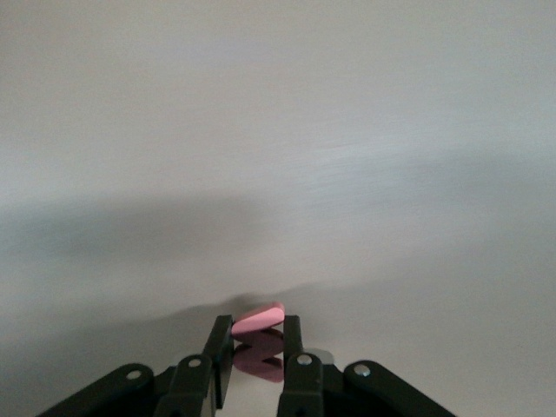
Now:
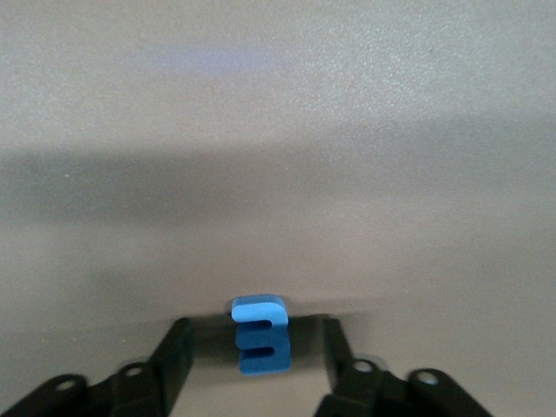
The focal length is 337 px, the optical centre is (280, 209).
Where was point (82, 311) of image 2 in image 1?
out of view
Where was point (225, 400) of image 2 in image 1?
out of view
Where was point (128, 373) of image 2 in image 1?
on the gripper
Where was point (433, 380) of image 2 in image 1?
on the gripper
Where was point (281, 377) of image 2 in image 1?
out of view
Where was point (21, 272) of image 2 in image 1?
out of view
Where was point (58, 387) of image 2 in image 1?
on the gripper
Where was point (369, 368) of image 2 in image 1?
on the gripper
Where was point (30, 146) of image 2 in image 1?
out of view
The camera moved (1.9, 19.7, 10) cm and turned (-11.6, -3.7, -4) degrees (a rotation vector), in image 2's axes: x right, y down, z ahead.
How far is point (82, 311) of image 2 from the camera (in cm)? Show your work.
In image 1: out of view, so can't triangulate
Depth by eye ≈ 14.7 cm
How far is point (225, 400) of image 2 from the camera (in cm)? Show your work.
In image 1: out of view, so can't triangulate
Depth by eye ≈ 16.3 cm
